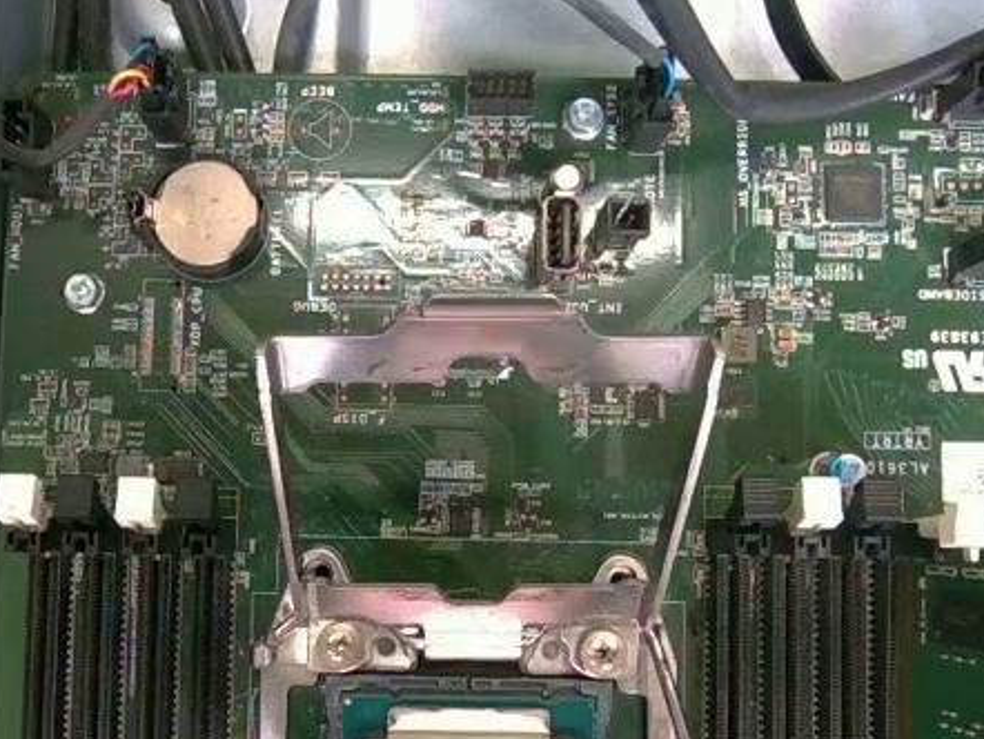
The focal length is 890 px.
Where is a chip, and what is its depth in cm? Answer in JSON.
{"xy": [851, 196], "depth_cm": 16.7}
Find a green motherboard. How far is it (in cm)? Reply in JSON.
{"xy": [907, 702], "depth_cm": 15.4}
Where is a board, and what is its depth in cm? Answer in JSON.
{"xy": [798, 241], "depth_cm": 16.7}
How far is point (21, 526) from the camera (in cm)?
15.1
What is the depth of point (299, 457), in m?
0.166
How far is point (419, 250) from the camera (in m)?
0.168
